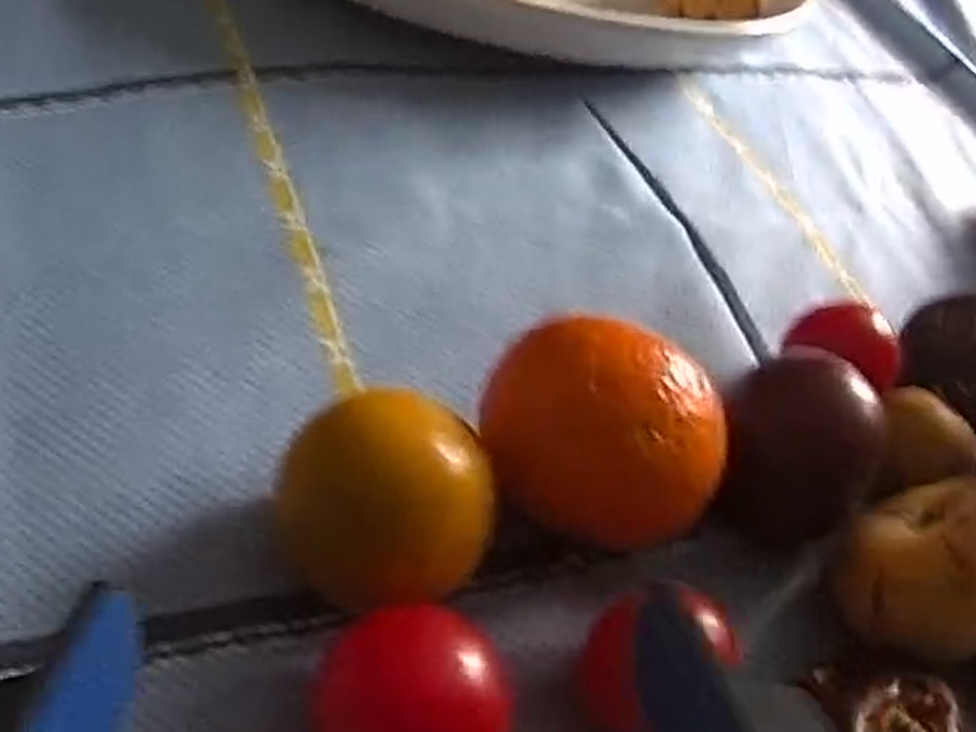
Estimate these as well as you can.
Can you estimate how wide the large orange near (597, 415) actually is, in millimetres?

Approximately 45 millimetres.

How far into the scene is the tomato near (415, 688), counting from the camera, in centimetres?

Approximately 12.4 centimetres.

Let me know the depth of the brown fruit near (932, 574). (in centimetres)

Approximately 14.2 centimetres.

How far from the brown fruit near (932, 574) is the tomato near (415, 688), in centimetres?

Approximately 9.8 centimetres.

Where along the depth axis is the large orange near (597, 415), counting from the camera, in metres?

Approximately 0.148 metres.

